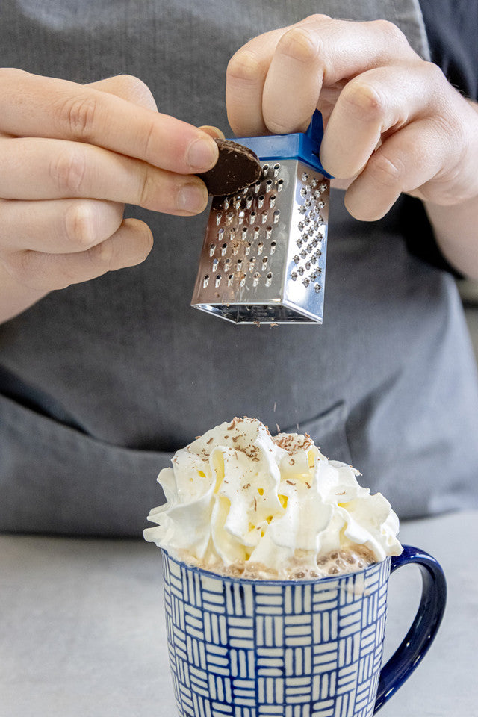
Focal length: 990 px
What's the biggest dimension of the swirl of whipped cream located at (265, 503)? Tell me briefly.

Best guess, 0.088m.

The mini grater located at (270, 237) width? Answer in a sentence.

My estimate is 0.048m.

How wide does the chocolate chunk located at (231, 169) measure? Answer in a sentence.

I'd say 0.024m.

